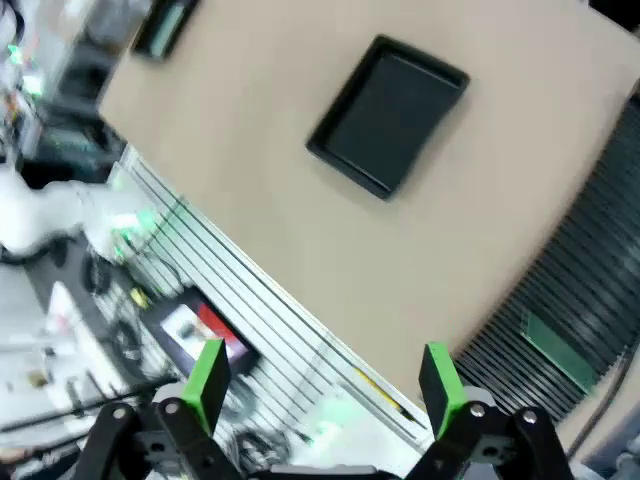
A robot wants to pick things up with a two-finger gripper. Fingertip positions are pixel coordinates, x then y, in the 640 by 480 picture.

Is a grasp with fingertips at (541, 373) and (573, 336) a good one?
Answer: Yes

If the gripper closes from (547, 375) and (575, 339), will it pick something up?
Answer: Yes

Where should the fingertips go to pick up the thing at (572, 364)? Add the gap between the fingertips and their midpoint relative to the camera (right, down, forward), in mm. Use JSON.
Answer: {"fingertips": [[553, 371], [573, 348]], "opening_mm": 34, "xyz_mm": [276, 125, 324]}

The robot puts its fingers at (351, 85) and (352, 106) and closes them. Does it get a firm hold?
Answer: No

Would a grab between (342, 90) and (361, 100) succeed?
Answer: Yes

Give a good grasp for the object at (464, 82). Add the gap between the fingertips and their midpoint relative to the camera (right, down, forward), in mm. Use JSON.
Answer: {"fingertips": [[354, 62], [363, 109]], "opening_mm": 75, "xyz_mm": [53, -223, 447]}

